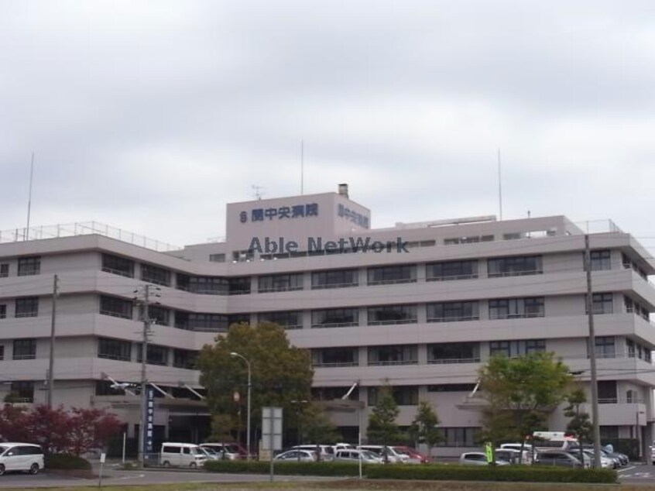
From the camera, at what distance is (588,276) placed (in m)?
56.6

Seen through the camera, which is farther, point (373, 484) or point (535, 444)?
point (535, 444)

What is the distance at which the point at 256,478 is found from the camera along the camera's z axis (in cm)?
5572

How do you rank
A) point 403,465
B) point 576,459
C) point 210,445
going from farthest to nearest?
point 210,445 → point 576,459 → point 403,465

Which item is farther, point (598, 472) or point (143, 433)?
point (143, 433)

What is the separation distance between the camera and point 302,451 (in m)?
72.7

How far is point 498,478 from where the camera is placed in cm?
5156

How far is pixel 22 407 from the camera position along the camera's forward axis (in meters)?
71.9

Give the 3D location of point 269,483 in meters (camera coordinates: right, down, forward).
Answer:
(-2.73, 11.13, 46.59)

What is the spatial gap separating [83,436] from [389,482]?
2470 centimetres

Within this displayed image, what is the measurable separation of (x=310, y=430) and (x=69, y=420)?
2162 centimetres

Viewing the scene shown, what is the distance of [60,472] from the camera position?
6147 cm

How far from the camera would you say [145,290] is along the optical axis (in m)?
76.6

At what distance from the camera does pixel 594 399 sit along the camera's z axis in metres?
54.4

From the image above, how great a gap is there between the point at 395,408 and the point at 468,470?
23433 mm

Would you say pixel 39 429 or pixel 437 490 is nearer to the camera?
pixel 437 490

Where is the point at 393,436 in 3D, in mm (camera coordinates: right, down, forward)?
(4959, 14296, 74688)

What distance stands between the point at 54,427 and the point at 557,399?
114 ft

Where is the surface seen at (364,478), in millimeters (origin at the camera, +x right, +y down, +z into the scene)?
(1924, 12211, 52156)

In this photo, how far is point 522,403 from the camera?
2739 inches

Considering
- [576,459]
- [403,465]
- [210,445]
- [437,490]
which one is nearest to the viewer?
[437,490]

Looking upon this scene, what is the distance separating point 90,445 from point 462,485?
28.4m

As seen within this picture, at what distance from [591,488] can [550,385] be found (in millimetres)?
23917
